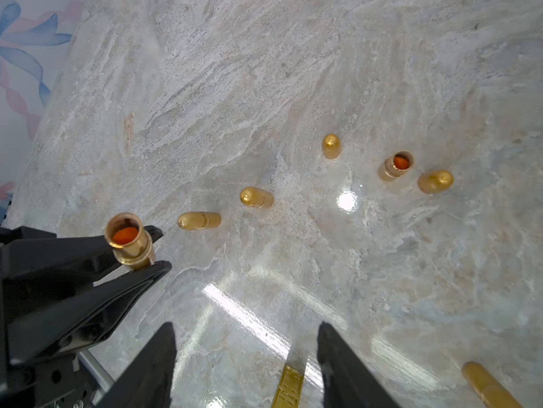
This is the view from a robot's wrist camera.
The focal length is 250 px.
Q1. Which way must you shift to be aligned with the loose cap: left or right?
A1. Left

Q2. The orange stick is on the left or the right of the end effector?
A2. Left

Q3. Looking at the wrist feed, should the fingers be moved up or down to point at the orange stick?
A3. Up

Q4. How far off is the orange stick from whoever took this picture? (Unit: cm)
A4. 11.8 cm

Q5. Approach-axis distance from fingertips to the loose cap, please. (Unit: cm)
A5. 16.1 cm

